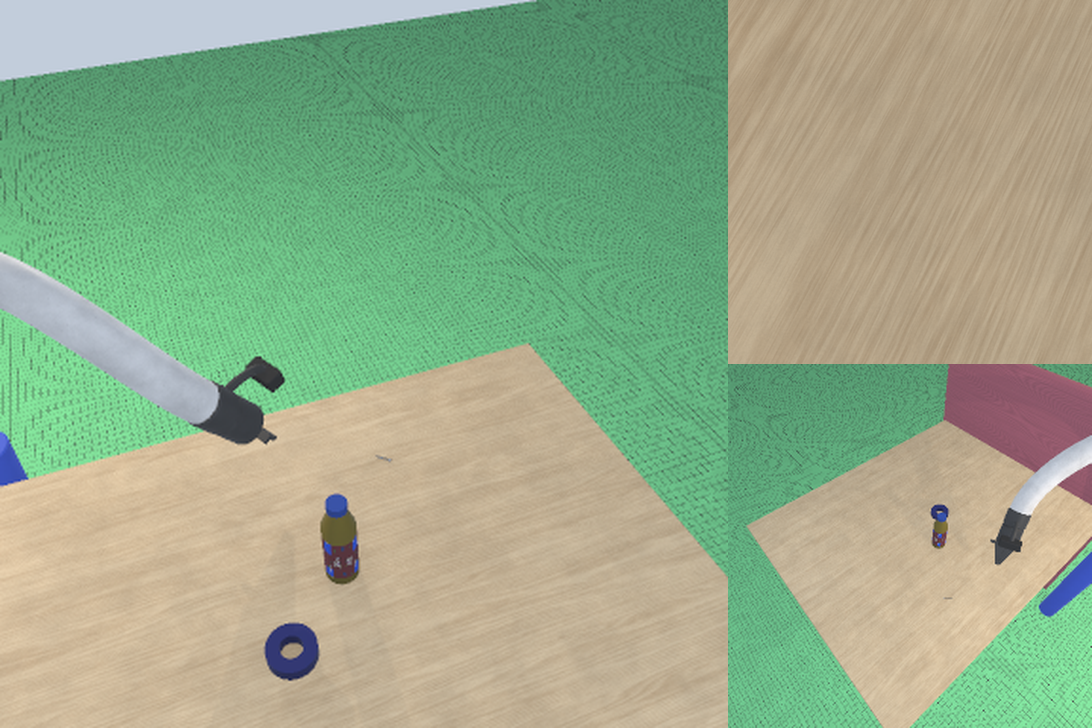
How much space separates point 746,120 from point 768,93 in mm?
13

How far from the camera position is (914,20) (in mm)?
219

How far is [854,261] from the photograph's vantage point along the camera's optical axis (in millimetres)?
194

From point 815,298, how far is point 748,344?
27mm

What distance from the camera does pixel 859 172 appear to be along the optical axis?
0.20 m

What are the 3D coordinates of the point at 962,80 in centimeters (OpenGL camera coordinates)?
(2.0, 4.0, -21.1)

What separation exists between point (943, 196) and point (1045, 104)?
54mm

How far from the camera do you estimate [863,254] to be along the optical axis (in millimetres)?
194

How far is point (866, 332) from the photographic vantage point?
0.19 metres

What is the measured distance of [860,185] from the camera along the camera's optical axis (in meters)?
0.20

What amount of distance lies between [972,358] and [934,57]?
0.11 meters

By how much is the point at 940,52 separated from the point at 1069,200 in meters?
0.08

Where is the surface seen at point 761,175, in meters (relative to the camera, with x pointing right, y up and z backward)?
(-0.055, 0.002, -0.204)

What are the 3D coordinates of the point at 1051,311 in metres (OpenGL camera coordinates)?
(0.049, -0.045, -0.187)

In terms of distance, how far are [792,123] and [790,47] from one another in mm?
32

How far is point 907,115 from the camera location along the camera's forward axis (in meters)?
0.21

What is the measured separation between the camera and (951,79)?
211 millimetres

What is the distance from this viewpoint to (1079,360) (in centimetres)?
18.2
